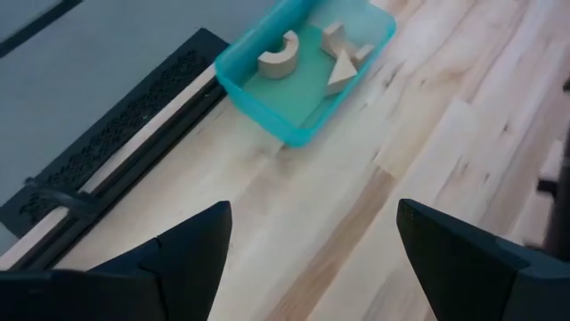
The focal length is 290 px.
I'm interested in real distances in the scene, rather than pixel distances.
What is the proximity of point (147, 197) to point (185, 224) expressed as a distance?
10.03 inches

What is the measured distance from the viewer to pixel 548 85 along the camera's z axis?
390 mm

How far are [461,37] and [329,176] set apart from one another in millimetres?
290

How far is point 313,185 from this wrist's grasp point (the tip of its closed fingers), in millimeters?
215

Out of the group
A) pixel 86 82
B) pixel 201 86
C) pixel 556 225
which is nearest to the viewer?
pixel 556 225

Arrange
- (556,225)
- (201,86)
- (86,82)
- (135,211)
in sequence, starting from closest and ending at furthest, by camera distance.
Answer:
(556,225)
(135,211)
(201,86)
(86,82)

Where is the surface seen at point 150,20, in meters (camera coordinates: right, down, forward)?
(-0.679, -0.708, 1.420)

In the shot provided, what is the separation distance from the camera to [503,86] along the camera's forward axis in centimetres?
38.5

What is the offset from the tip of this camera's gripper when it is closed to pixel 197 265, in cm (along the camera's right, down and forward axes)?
(-3.4, 0.8, -3.3)

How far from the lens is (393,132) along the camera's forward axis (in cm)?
35.1

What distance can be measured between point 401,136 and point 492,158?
0.114 m

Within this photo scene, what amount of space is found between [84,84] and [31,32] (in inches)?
16.18

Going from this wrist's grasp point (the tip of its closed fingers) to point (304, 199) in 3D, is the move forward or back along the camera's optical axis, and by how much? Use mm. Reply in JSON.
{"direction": "forward", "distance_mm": 208}

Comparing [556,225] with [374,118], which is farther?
[374,118]

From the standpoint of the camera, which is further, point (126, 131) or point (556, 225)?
point (126, 131)

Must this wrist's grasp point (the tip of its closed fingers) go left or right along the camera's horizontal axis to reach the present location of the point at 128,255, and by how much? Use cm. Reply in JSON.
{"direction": "left", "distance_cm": 4.7}

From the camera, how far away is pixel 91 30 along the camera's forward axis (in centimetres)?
138.5

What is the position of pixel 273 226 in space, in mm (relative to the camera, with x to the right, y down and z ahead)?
(-15, 66, 306)

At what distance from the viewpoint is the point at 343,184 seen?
326 millimetres

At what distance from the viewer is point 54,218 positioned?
283 mm

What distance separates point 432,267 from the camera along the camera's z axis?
3.34 inches

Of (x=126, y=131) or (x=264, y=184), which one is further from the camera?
(x=126, y=131)

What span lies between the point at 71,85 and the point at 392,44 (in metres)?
1.438

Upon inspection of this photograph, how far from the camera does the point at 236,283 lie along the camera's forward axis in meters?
0.286

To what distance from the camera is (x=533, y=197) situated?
33.5 centimetres

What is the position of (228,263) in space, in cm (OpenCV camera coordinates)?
(-6.0, 10.1, 29.2)

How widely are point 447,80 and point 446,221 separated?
0.365 meters
